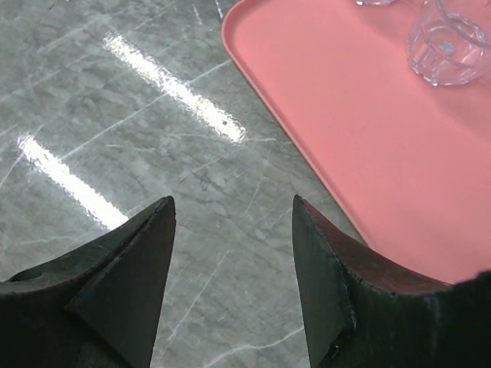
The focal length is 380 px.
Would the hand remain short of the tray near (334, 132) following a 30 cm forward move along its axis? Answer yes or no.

no

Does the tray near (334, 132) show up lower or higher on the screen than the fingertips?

higher

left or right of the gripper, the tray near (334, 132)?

right

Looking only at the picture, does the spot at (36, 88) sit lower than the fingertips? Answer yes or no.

no

